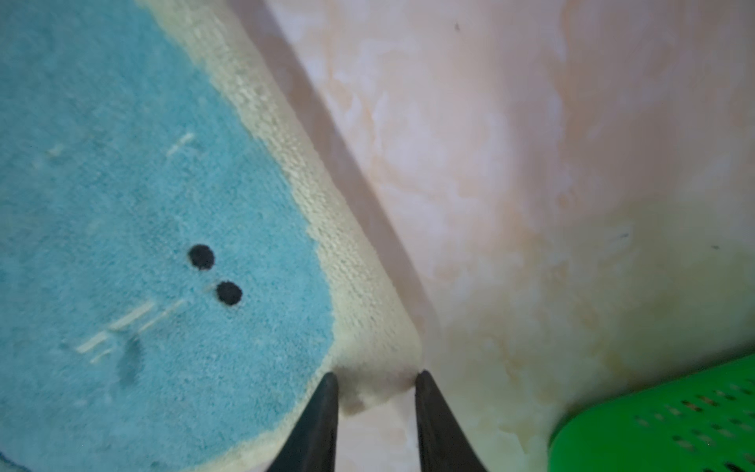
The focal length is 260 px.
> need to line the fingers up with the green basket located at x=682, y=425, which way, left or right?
right
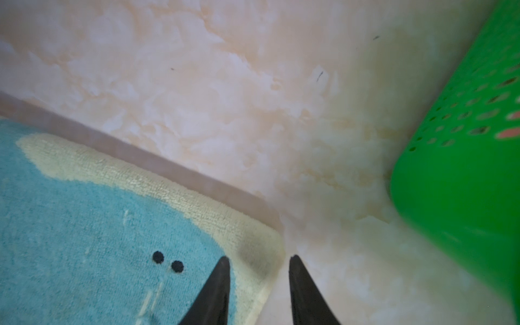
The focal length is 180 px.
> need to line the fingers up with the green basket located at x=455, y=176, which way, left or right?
right
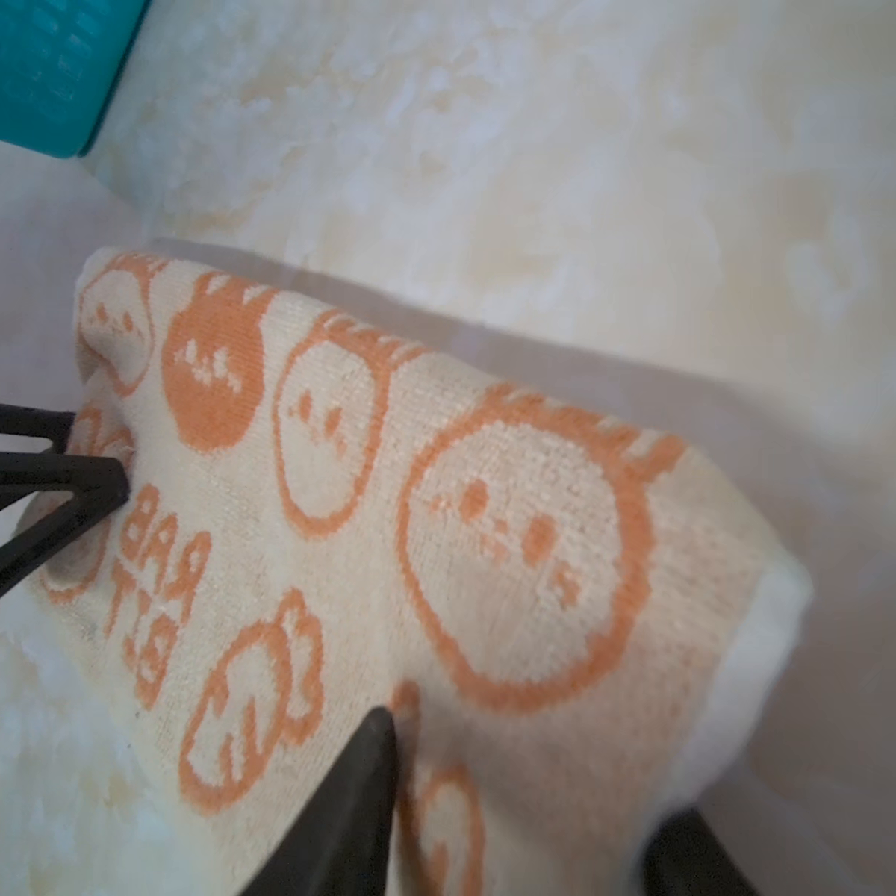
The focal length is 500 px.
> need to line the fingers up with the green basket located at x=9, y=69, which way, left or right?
left
